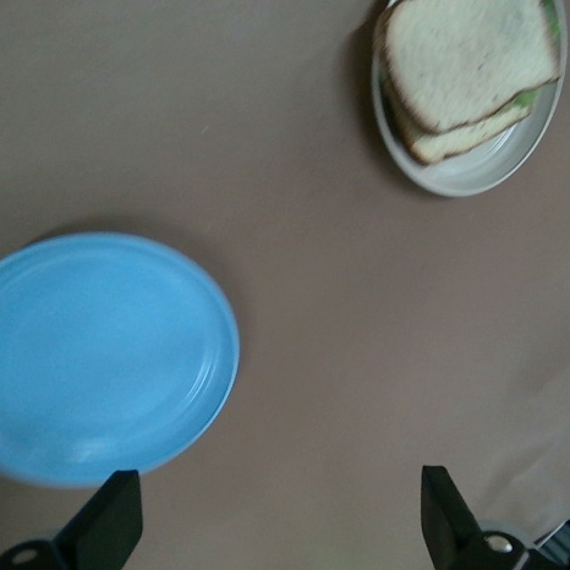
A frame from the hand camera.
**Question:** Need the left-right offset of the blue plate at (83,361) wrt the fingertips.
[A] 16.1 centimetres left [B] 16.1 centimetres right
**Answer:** A

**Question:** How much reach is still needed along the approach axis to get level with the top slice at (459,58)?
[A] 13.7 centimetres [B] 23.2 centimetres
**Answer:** B

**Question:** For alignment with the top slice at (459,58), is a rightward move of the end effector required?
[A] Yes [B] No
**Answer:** A

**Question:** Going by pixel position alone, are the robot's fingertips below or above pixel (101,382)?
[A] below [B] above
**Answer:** A

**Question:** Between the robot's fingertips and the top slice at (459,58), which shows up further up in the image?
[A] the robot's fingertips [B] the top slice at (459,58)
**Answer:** B

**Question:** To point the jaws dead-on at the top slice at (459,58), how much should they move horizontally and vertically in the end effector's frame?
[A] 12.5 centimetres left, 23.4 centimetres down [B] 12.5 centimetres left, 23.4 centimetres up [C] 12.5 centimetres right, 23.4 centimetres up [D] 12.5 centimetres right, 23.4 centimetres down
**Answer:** C

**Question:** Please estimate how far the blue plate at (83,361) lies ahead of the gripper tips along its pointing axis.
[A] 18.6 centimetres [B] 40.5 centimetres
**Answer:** A

